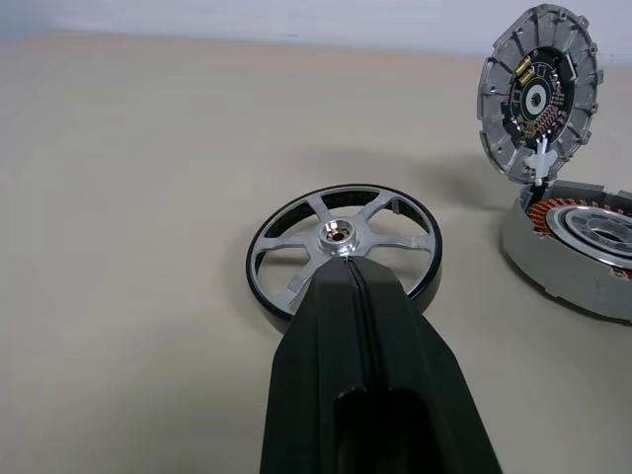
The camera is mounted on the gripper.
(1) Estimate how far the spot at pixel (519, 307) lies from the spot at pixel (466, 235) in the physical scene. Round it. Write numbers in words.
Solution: six centimetres
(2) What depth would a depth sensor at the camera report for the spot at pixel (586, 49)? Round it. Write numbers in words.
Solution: twenty-one centimetres
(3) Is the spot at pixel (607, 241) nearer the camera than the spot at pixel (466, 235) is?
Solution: yes
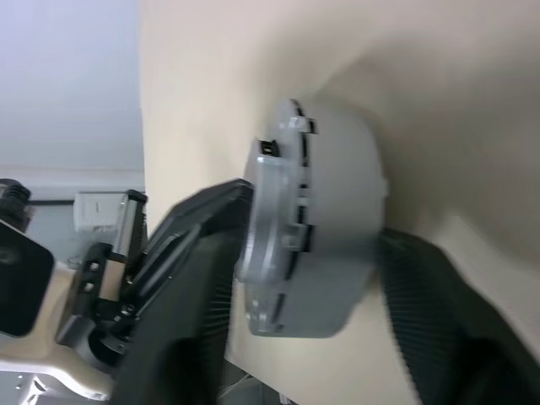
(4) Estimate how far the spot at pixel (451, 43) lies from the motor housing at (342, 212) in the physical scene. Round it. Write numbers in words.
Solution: six centimetres
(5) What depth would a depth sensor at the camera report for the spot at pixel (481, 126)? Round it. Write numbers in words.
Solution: nine centimetres
